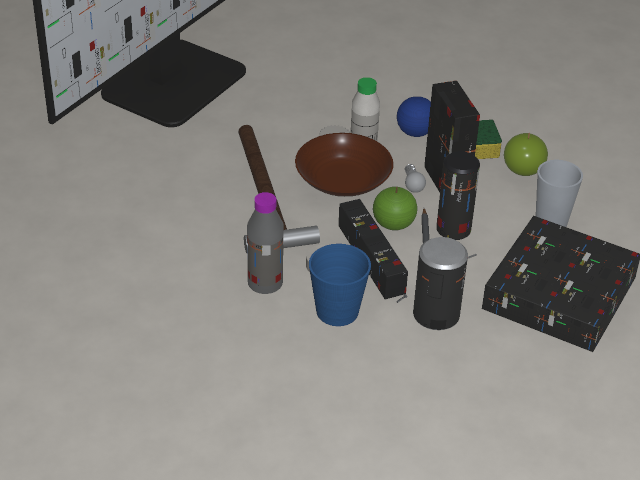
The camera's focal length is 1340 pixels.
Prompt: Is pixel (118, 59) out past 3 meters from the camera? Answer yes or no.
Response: No.

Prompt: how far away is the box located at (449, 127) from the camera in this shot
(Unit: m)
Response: 2.01

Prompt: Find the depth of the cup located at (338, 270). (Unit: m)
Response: 1.89

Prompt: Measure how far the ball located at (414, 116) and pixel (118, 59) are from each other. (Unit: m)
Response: 0.48

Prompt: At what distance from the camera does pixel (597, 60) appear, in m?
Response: 2.40

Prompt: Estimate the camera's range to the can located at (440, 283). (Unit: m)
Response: 1.81

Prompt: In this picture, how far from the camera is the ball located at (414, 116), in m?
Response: 2.16

